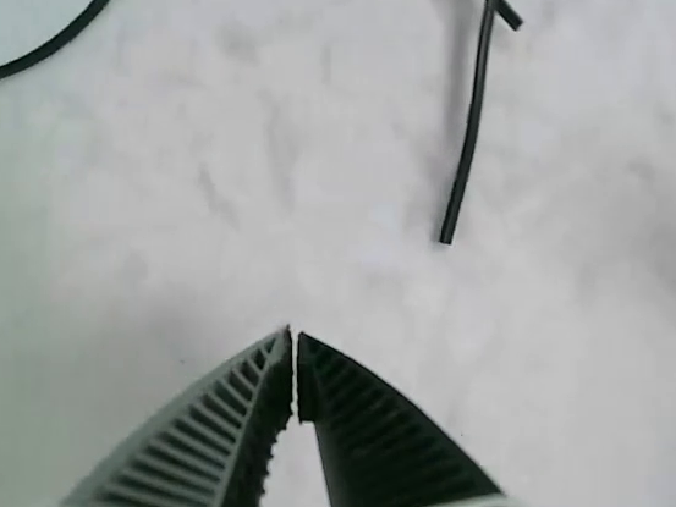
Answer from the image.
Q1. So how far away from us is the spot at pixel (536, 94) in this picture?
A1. Roughly 199 millimetres from the viewpoint.

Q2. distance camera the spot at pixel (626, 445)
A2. Close to 186 millimetres.

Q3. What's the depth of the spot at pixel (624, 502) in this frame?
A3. Maybe 184 millimetres.

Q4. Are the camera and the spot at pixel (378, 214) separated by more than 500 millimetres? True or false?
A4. False.

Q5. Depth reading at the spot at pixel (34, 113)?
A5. 192 millimetres or so.

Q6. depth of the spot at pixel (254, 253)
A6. It's roughly 189 millimetres from the lens.

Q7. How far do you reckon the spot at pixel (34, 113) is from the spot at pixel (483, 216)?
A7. They're about 163 millimetres apart.

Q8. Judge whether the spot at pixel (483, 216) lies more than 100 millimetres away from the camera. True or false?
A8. True.

